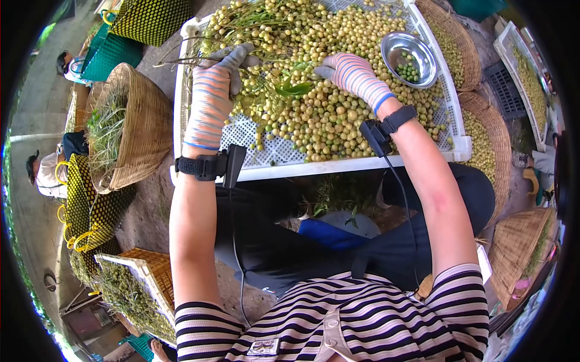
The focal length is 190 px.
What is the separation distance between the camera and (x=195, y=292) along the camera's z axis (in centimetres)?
19.0

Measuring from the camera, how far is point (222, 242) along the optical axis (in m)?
0.327

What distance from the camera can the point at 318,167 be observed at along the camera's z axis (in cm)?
39.3

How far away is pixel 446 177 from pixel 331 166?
0.236 m

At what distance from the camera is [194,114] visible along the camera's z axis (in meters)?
0.208

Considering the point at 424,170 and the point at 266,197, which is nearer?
the point at 424,170

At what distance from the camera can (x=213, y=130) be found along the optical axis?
0.766 feet

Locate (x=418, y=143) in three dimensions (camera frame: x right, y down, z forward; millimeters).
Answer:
(195, -51, 222)

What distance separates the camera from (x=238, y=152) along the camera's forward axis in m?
0.278

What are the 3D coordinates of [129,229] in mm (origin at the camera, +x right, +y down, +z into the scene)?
(-1194, 396, 997)

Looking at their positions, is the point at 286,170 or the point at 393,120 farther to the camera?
the point at 286,170

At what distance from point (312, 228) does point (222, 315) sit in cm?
38.8

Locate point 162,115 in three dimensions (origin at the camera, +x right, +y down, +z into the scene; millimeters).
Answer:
(-546, -274, 653)

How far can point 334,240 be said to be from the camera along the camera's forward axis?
1.729 feet

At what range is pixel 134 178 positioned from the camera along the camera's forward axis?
61.7 centimetres

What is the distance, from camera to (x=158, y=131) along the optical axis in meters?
0.633

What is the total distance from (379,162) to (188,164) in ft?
1.214

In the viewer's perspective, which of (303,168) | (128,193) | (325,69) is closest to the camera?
(325,69)

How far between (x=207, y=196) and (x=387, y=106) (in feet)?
0.994

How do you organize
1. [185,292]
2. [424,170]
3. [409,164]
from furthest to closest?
[409,164]
[424,170]
[185,292]

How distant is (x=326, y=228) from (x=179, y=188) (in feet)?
1.416

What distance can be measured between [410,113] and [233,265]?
0.422m
